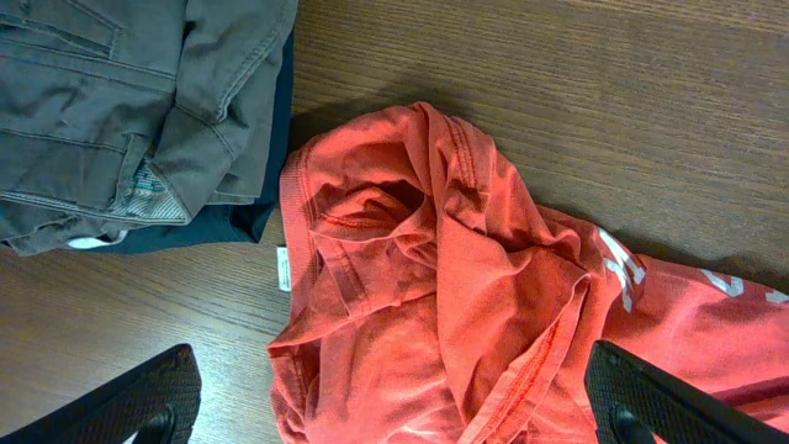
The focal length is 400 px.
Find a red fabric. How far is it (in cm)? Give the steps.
Location: (464, 287)
Edge pixels: (292, 273), (711, 273)
Apparent size = 711 - 292 = 419 px
Physical size ~ 27.6 cm
Depth = focal length * physical size / apparent size = 400 * 27.6 / 419 = 26.3 cm
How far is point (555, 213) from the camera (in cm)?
26.3
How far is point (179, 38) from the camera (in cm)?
21.8
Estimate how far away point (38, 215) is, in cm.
24.5
